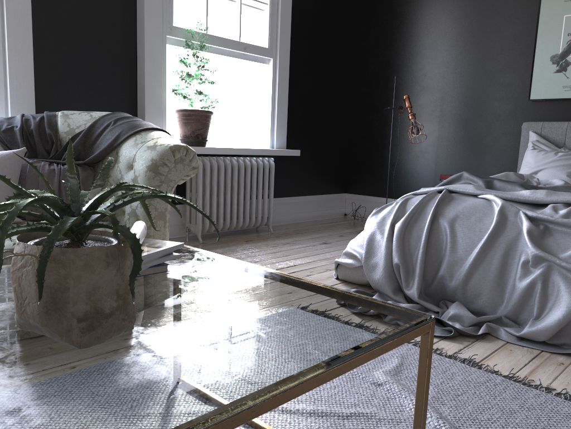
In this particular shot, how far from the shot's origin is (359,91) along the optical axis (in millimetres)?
6667

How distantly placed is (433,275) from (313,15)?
4179 mm

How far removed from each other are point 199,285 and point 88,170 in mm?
2120

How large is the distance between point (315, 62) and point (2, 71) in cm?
364

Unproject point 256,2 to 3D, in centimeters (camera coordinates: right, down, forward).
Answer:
(-31, -234, 523)

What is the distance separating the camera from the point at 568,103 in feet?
16.3

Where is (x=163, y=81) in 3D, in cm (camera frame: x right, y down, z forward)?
(-112, -131, 454)

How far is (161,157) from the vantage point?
2870 mm

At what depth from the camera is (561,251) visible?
259 cm

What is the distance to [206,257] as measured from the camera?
1.69m

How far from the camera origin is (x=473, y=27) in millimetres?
5546

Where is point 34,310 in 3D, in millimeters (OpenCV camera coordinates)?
(-458, 157, 904)

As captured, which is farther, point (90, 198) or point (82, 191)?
point (82, 191)

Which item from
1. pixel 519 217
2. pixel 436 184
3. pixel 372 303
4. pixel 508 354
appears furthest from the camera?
pixel 436 184

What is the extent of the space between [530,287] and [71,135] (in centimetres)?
291

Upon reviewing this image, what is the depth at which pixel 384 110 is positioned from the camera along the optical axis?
6.42 meters

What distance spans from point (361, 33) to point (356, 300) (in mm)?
5995

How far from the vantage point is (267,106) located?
18.4 ft

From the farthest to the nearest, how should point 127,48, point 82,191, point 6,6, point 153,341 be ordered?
point 127,48
point 6,6
point 82,191
point 153,341

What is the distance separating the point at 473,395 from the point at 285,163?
4349mm

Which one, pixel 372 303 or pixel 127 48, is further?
pixel 127 48

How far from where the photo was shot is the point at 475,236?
9.54 ft

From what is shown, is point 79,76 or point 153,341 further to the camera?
point 79,76
